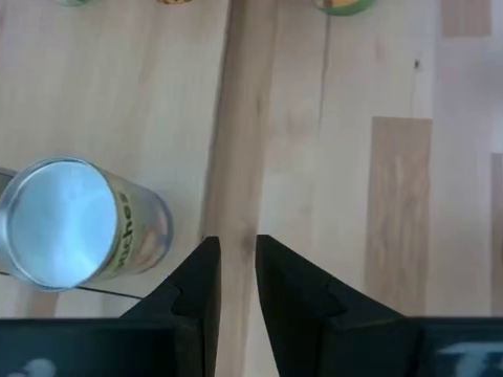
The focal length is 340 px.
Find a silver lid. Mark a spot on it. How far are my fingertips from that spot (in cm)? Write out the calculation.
Where the fingertips would meet: pixel (237, 251), depth ≈ 11.0 cm
Silver lid: pixel (53, 230), depth ≈ 17.1 cm
Ahead = object depth - fingertip depth = 17.1 - 11.0 = 6.1 cm
Right of the fingertips ≈ -8.7 cm
Down from the fingertips ≈ 0.0 cm
Distance = √(ahead² + right² + down²) = √(6.1² + (-8.7)² + 0.0²) = 10.6 cm
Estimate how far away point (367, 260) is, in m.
0.271
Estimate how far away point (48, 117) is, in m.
0.293
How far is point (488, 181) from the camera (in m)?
0.264
